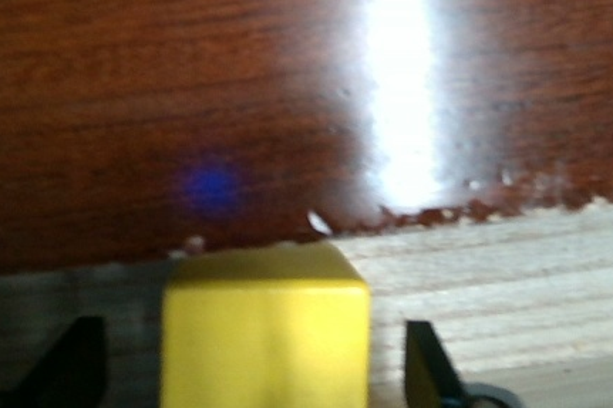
**What is the separation between the fingertips and the block @ x=266, y=364? Roughly is fine.**
34 mm.

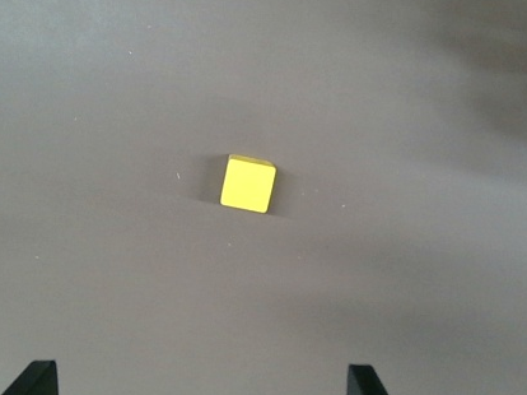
**What is the separation between the fingertips and the block @ x=248, y=182? Roughly is fine.**
355 mm.

